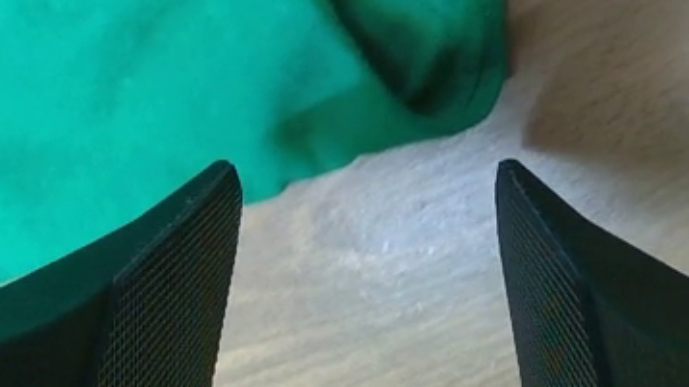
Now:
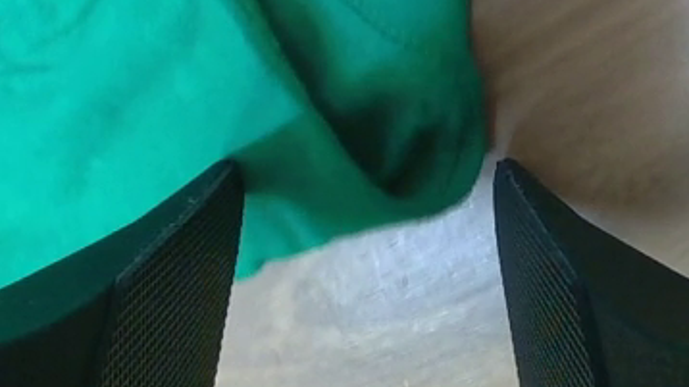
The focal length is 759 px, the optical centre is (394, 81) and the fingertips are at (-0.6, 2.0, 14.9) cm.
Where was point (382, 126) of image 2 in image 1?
[406, 45]
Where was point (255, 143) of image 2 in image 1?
[282, 63]
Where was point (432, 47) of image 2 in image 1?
out of view
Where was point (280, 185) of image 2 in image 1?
[304, 107]
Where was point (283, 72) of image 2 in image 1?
out of view
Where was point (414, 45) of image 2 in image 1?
out of view
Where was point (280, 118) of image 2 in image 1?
[307, 36]
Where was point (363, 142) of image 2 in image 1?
[388, 61]
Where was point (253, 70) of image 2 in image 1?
out of view
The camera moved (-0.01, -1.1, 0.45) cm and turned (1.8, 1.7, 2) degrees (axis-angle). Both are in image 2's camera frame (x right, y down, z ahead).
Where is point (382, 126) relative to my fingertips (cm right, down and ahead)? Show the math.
Match in image 1: (406, 45)
Lens distortion: small
Corrected for the turn = (406, 45) rotated by (-1.8, -1.7, -2) degrees = (383, 69)
Disparity in y = 69 - 126 = -57 px
Pixels from centre = 69 - 81 = -12 px
Depth = (focal length * move down - pixels from centre * move ahead) / disparity = (759 * (-1.1) - (-12) * 0.45) / (-57) = (-834.9 - (-5.4)) / (-57) = -829.5 / (-57) = 14.6 cm
Right of the camera = (x - centre x) * depth / focal length = (382 - 394) * 14.6 / 759 = -0.2 cm
Down from the camera = (y - centre y) * depth / focal length = (126 - 81) * 14.6 / 759 = 0.9 cm
From the fingertips = (right, down, depth) - fingertips = (-0.2, 0.9, 14.6) - (-0.6, 2.0, 14.9) = (0.4, -1.1, -0.3) cm
Would the fingertips close on that exact spot? maybe
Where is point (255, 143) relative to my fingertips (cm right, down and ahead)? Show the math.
Match in image 1: (282, 63)
Lens distortion: small
Corrected for the turn = (282, 63) rotated by (-1.8, -1.7, -2) degrees = (259, 91)
Disparity in y = 91 - 143 = -52 px
Pixels from centre = 91 - 81 = 10 px
Depth = (focal length * move down - pixels from centre * move ahead) / disparity = (759 * (-1.1) - 10 * 0.45) / (-52) = (-834.9 - 4.5) / (-52) = -839.4 / (-52) = 16.1 cm
Right of the camera = (x - centre x) * depth / focal length = (255 - 394) * 16.1 / 759 = -2.9 cm
Down from the camera = (y - centre y) * depth / focal length = (143 - 81) * 16.1 / 759 = 1.3 cm
From the fingertips = (right, down, depth) - fingertips = (-2.9, 1.3, 16.1) - (-0.6, 2.0, 14.9) = (-2.3, -0.7, 1.2) cm
Would the fingertips close on that exact spot? maybe
